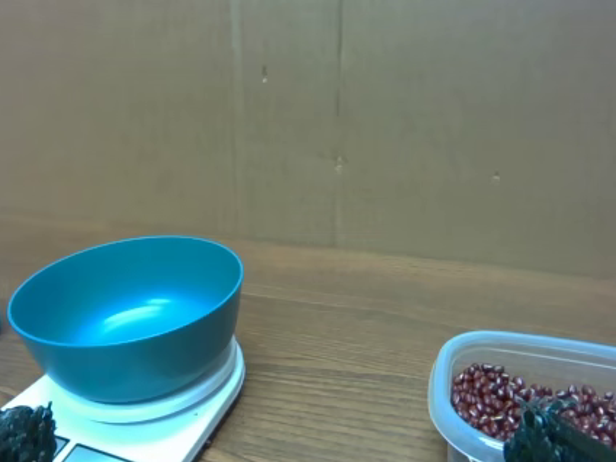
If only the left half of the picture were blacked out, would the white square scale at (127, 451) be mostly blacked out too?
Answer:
Yes
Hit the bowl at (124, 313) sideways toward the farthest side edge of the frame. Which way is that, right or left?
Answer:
Right
